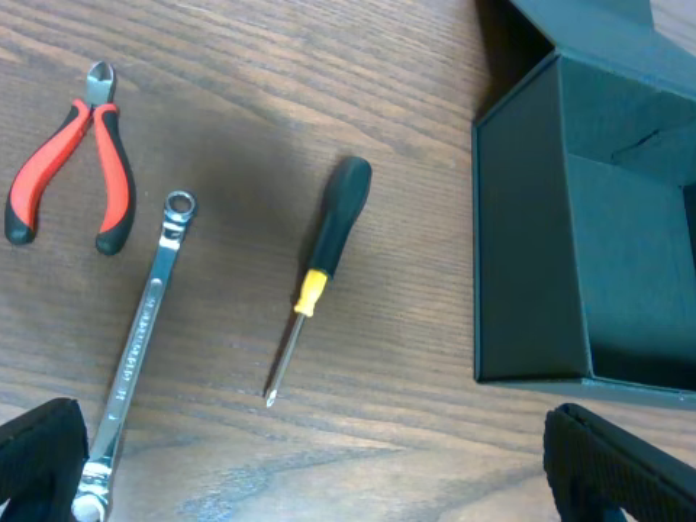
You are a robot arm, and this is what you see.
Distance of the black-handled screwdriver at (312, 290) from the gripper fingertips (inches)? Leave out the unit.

6.2

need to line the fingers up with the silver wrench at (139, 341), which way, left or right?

left

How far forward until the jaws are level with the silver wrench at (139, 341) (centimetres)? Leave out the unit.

11.5

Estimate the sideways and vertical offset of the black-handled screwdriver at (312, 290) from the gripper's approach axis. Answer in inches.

left 0.1; down 2.0

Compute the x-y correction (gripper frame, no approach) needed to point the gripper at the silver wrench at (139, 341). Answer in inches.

left 3.3; down 2.4

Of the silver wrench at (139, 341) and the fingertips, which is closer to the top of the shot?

the silver wrench at (139, 341)

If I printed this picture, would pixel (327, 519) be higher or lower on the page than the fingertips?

lower

